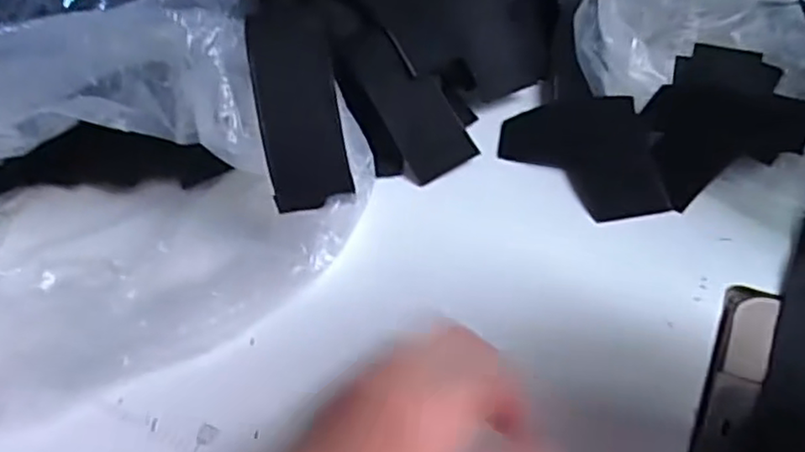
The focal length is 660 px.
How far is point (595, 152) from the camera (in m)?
0.477
